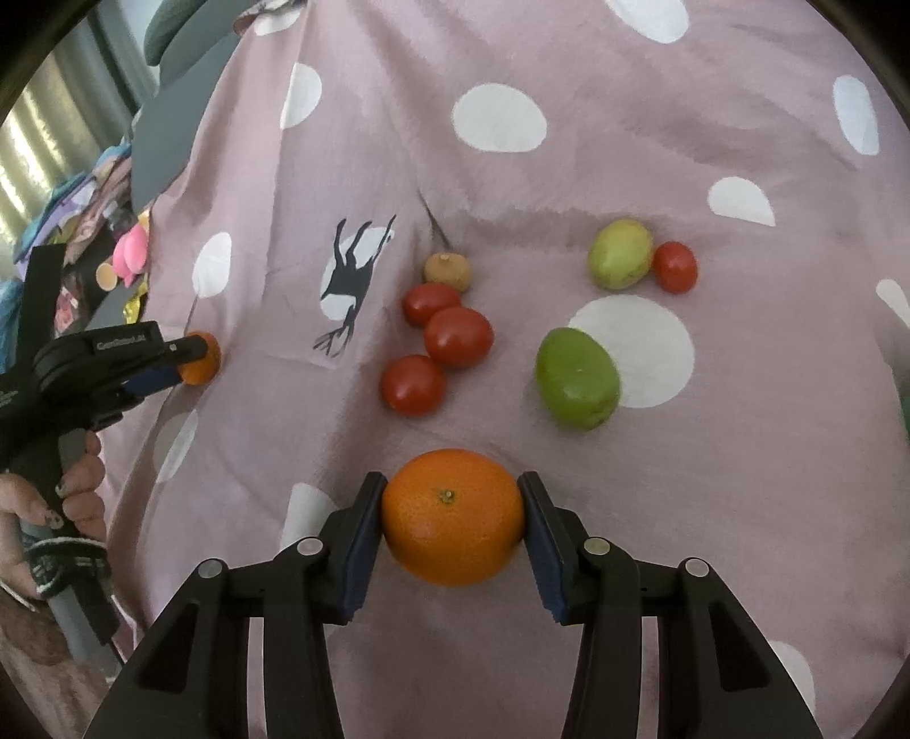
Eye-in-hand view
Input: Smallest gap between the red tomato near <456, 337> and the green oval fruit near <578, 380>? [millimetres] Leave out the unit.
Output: 26
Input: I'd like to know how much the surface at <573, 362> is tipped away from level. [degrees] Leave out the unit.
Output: 9
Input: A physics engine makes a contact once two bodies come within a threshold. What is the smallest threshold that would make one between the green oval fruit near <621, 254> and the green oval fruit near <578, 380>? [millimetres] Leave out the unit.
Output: 49
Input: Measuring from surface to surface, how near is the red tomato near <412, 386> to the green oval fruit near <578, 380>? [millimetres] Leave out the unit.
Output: 40
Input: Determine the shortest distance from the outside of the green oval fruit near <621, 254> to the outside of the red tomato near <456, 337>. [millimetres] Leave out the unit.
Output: 63
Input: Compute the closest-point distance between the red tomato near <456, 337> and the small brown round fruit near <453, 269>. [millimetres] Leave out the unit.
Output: 31
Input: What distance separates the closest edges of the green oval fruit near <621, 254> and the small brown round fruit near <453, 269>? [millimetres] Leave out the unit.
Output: 65
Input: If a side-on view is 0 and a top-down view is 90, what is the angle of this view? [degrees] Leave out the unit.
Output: 54
